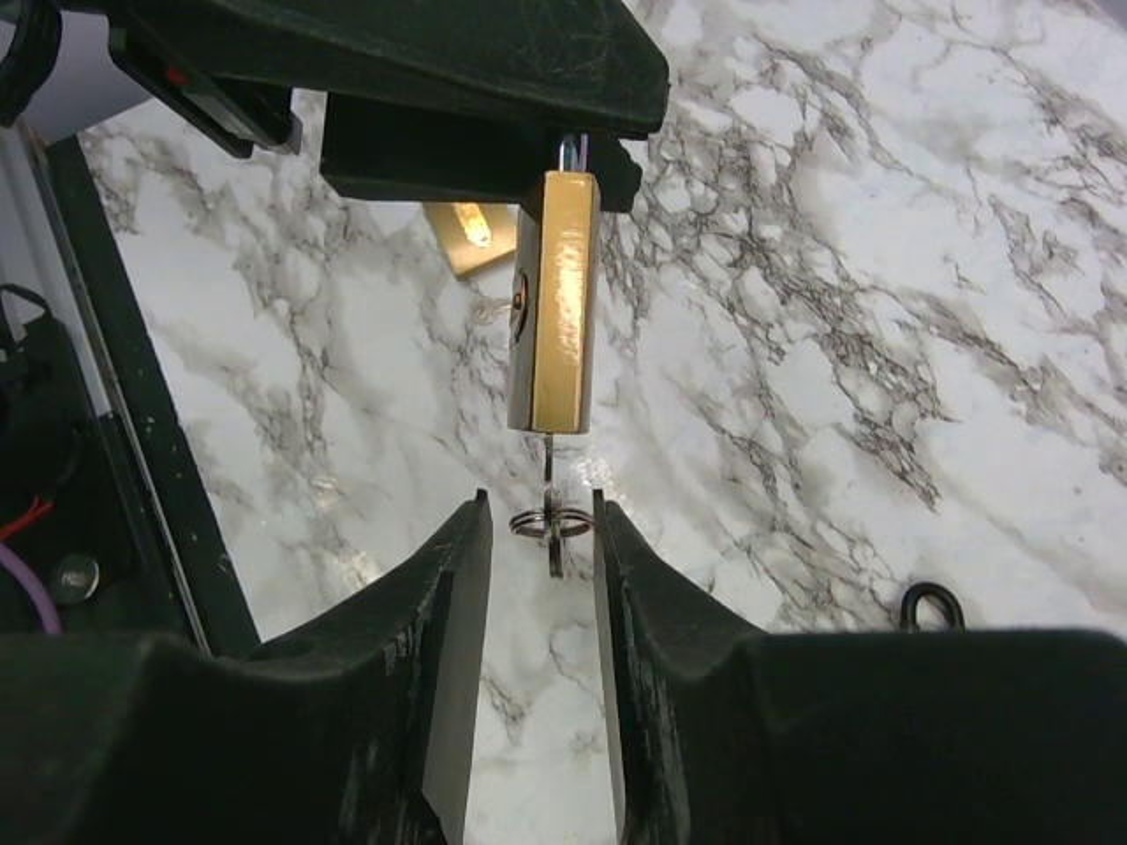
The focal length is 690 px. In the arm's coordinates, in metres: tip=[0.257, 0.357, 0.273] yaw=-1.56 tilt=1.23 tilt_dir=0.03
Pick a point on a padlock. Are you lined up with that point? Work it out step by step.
Padlock: pixel (560, 308)
Spot straight below the gripper: (584, 622)
Offset right in the picture ≈ 0.007 m, ignoring height (the point only appears left of the landing spot because of the viewpoint)
Offset up in the picture ≈ 0.027 m
Picture right, in the arm's axes = (cos(yaw), sin(yaw)) = (cos(-1.56), sin(-1.56)) = (0.011, -1.000)
Picture up, in the arm's axes = (-sin(yaw), cos(yaw)) = (1.000, 0.011)
Move = offset right · picture right + offset up · picture up = 0.007 · (0.011, -1.000) + 0.027 · (1.000, 0.011) = (0.027, -0.007) m
Target = tip + move = (0.257, 0.357) + (0.027, -0.007) = (0.284, 0.350) m
Distance to move = √(0.027² + (-0.007)²) = 0.028 m
Lined up (within 0.02 m)? 0.028 ≥ 0.02, so no
